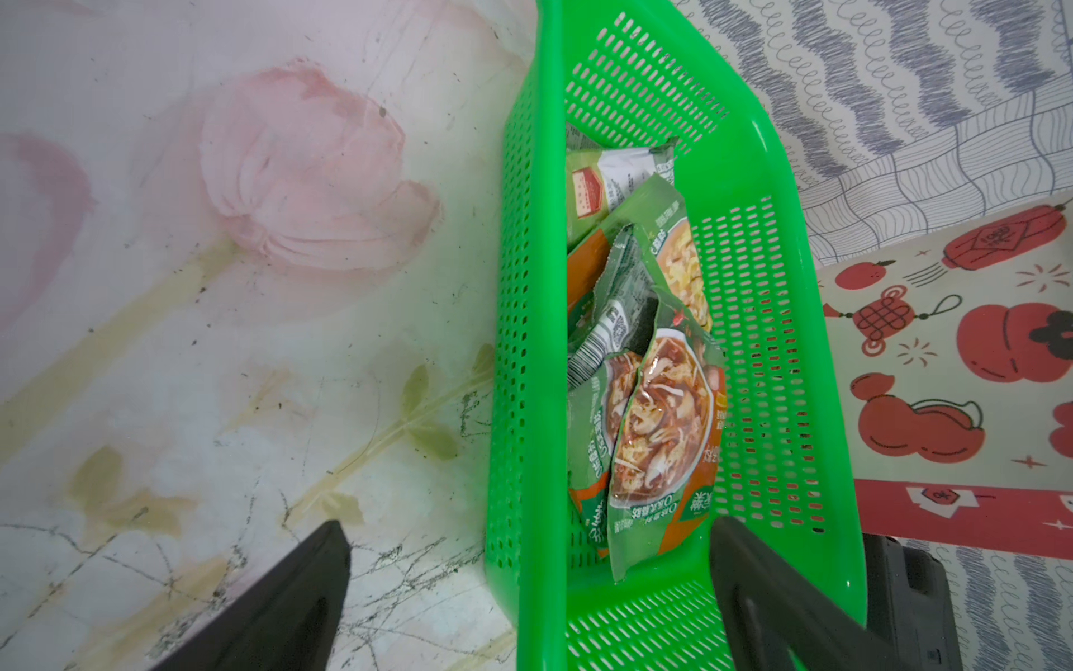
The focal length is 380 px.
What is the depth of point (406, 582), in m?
0.177
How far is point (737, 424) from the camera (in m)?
0.297
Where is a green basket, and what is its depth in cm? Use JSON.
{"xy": [627, 73], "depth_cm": 26.5}
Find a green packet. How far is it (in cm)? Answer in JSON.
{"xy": [665, 459], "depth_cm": 22.5}
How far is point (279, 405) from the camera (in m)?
0.162
